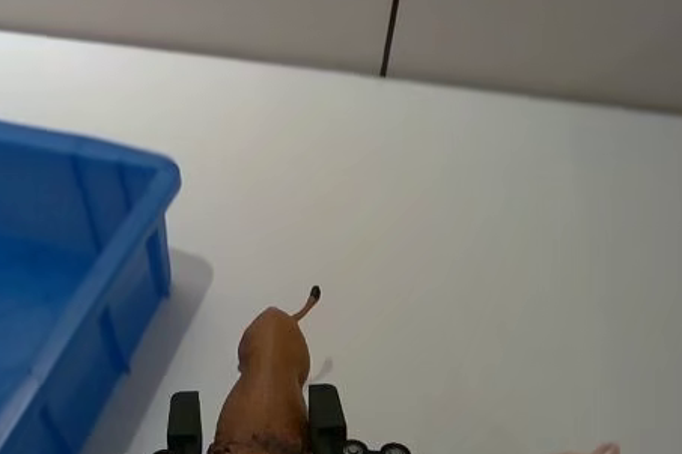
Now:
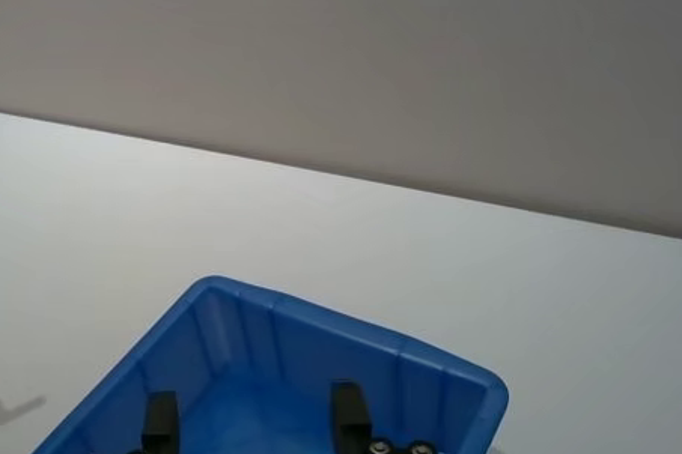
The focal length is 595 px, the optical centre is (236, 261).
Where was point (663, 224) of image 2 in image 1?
[356, 62]
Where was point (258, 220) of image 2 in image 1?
out of view
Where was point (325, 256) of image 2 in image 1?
[41, 111]
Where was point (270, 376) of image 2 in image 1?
out of view
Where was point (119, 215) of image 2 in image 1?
out of view
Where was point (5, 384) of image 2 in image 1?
out of view
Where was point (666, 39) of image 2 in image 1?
out of view
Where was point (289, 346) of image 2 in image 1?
out of view
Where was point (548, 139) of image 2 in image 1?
out of view
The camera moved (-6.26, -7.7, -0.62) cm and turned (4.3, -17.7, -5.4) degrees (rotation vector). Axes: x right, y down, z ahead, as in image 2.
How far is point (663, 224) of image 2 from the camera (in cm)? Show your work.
In image 1: (356, 62)
Lens distortion: small
Corrected for the turn = (356, 62) rotated by (-4.3, 17.7, 5.4) degrees = (581, 112)
Disparity in y = 112 - 224 = -112 px
Pixels from centre = 112 - 261 = -149 px
Depth = (focal length * move down - pixels from centre * move ahead) / disparity = (595 * (-7.7) - (-149) * (-0.62)) / (-112) = (-4581.5 - 92.38) / (-112) = -4673.88 / (-112) = 41.7 cm
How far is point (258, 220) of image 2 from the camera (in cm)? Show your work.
In image 1: out of view, so can't triangulate
Estimated depth: about 50.5 cm
